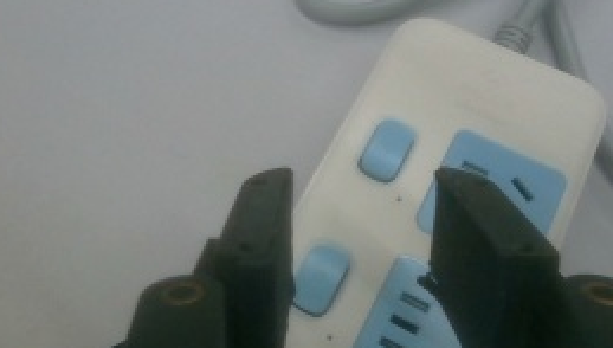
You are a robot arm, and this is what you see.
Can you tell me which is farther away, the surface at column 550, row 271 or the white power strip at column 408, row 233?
the white power strip at column 408, row 233

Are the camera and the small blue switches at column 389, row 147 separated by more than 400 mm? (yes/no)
no

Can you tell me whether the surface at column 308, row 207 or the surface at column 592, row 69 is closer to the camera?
the surface at column 308, row 207

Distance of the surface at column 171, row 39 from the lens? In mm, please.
200 mm

